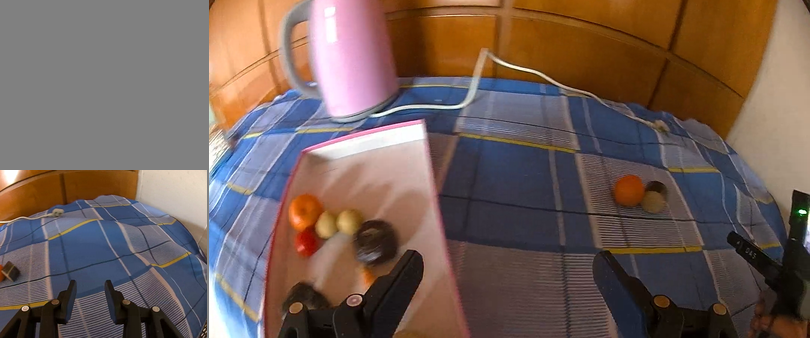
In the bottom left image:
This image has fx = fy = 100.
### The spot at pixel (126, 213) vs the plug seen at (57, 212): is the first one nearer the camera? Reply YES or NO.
NO.

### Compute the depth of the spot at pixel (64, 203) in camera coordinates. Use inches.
15.1 in.

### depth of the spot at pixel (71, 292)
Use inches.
3.4 in.

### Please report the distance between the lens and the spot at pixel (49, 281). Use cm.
14.7 cm.

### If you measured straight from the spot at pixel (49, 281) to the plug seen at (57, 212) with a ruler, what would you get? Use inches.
9.0 in.

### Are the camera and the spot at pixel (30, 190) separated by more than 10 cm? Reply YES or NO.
YES.

